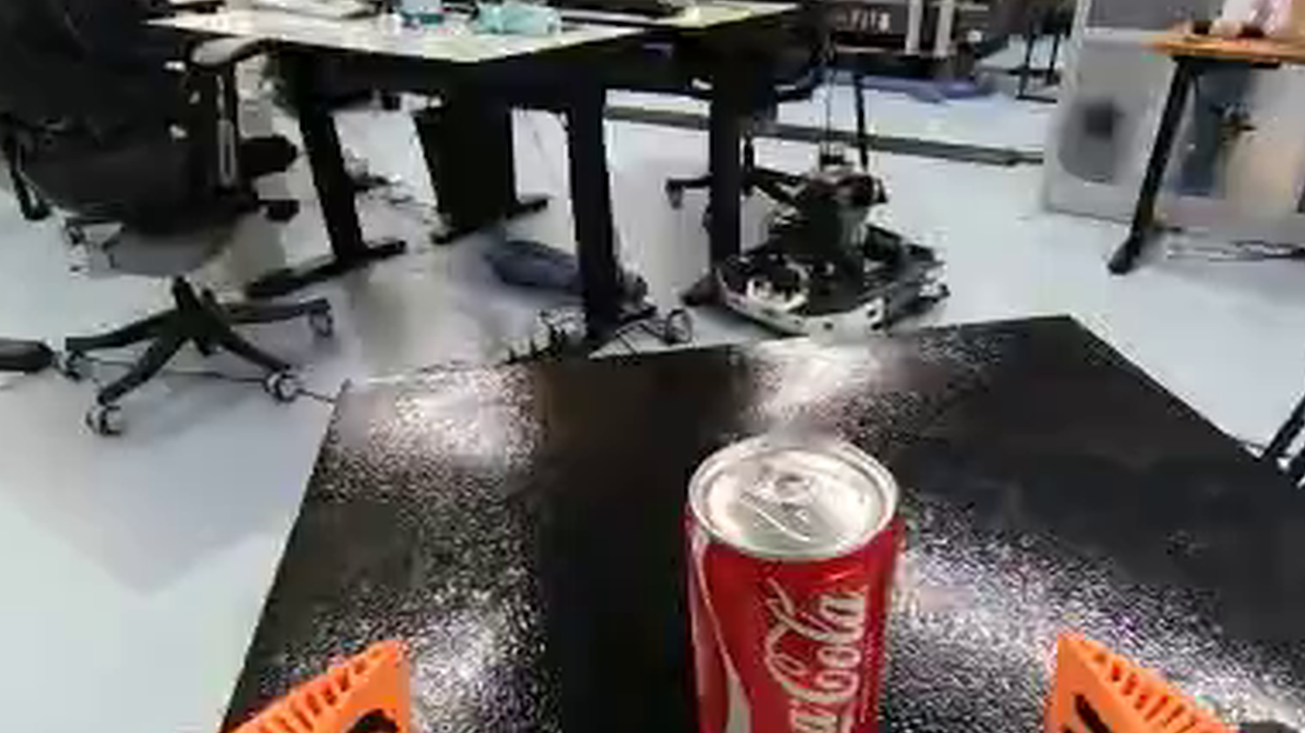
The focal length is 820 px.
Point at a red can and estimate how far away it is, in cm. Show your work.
Location: (793, 531)
Endpoints: (693, 621), (886, 621)
Size in pixels = 886 − 693 = 193 px
Actual size ≈ 5.1 cm
Distance = focal length × actual size ÷ size in pixels = 820 × 5.1 ÷ 193 = 21.7 cm
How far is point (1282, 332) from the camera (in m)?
2.460
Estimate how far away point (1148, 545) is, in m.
0.358
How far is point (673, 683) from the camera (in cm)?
29.4
